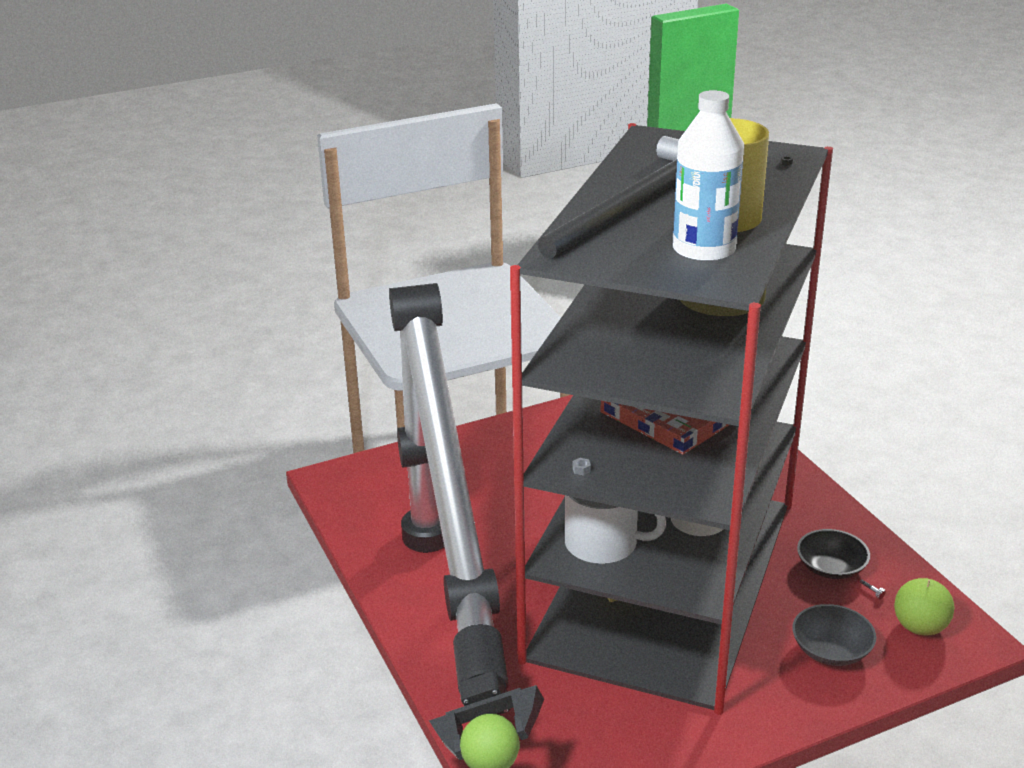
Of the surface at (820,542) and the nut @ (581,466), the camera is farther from the surface at (820,542).
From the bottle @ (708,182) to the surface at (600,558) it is 50 centimetres.
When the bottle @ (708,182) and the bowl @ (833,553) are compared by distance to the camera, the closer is the bottle.
